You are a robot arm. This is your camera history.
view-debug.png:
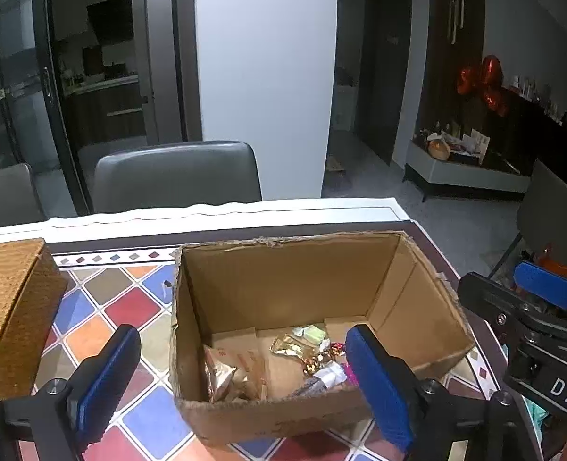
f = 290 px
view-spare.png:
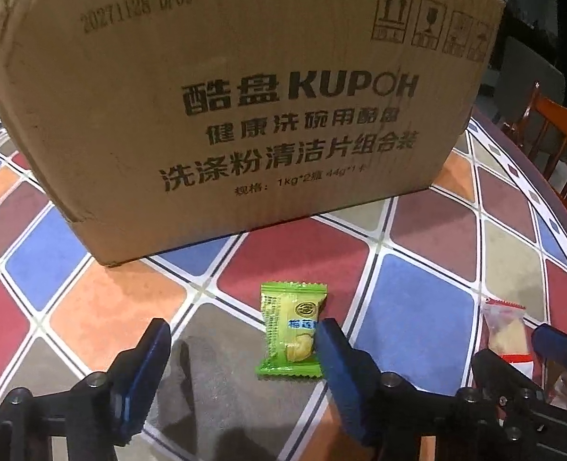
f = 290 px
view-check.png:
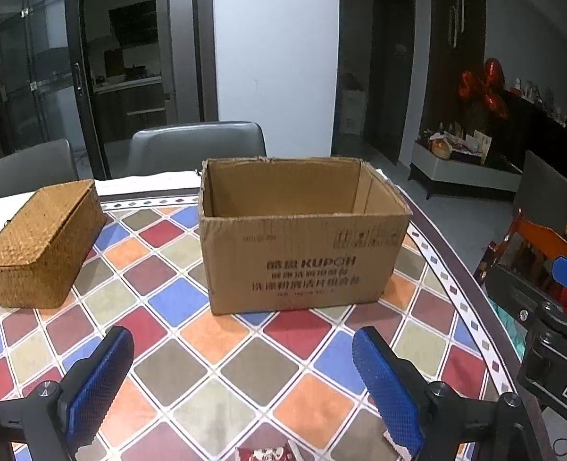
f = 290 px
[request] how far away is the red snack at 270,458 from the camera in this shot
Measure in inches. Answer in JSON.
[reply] {"result_in": 7.8}
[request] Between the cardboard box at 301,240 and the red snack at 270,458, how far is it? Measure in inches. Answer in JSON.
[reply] {"result_in": 8.4}
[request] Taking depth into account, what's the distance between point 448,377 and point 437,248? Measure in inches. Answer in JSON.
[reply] {"result_in": 10.5}
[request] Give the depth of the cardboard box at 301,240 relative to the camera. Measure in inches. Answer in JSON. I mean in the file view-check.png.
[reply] {"result_in": 11.5}
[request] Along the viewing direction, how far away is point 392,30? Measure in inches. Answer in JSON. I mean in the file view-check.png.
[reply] {"result_in": 95.5}
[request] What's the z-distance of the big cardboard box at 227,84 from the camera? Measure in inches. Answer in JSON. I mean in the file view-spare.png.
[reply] {"result_in": 3.4}
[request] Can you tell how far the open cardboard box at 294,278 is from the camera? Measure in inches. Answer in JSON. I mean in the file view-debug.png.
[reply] {"result_in": 11.6}
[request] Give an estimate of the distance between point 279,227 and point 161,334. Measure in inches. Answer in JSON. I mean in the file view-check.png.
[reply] {"result_in": 7.8}
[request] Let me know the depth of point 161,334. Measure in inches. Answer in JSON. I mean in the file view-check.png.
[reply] {"result_in": 12.5}
